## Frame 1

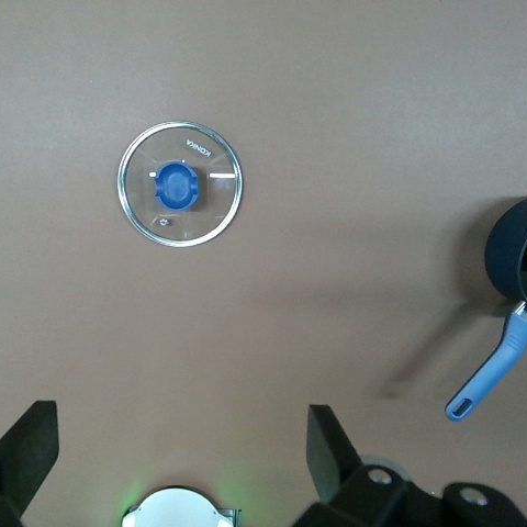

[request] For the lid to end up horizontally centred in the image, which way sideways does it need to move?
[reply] Right
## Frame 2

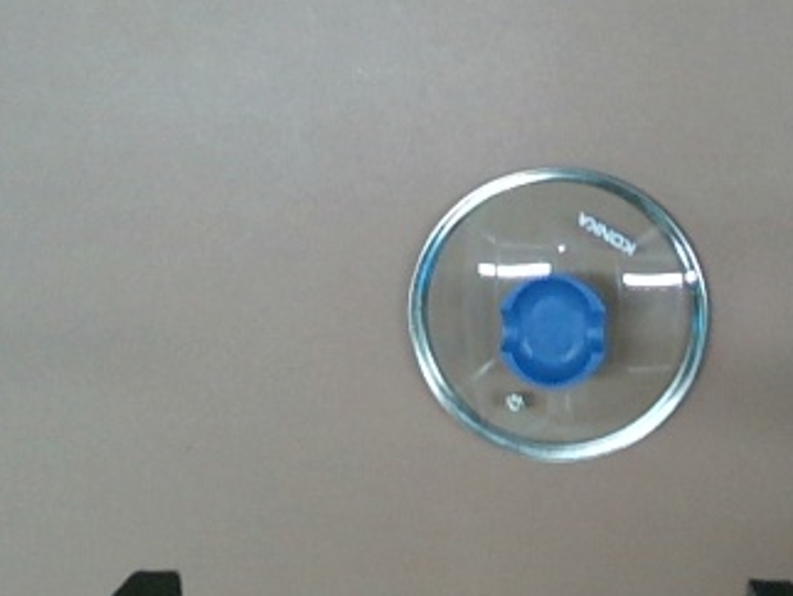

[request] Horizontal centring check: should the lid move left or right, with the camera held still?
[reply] Left
